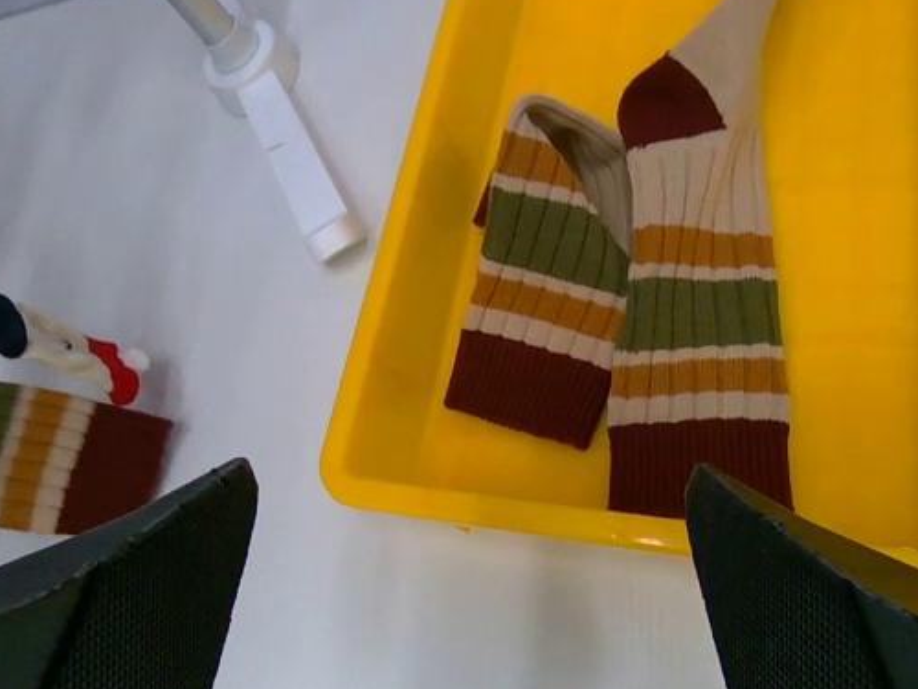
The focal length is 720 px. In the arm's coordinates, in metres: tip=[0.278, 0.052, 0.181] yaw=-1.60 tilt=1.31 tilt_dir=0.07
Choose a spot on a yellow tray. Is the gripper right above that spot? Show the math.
Yellow tray: pixel (896, 74)
Where the gripper would land: (608, 589)
Error right in the picture ≈ 0.152 m
Error up in the picture ≈ 0.228 m
Picture right, in the arm's axes = (cos(yaw), sin(yaw)) = (cos(-1.60), sin(-1.60)) = (-0.029, -1.000)
Picture up, in the arm's axes = (-sin(yaw), cos(yaw)) = (1.000, -0.029)
Move = error right · picture right + error up · picture up = 0.152 · (-0.029, -1.000) + 0.228 · (1.000, -0.029) = (0.224, -0.159) m
Goal = tip + move = (0.278, 0.052) + (0.224, -0.159) = (0.502, -0.107) m
Distance to move = √(0.224² + (-0.159)²) = 0.275 m
Lined up (within 0.02 m)? 0.275 ≥ 0.02, so no
